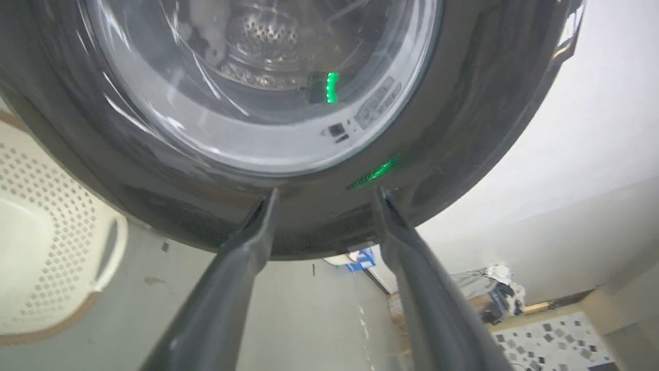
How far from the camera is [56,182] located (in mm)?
348

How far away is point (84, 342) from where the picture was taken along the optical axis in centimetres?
38.5

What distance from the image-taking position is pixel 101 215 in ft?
1.158

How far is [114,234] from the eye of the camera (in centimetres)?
33.8

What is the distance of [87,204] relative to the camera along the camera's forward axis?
35.9 cm
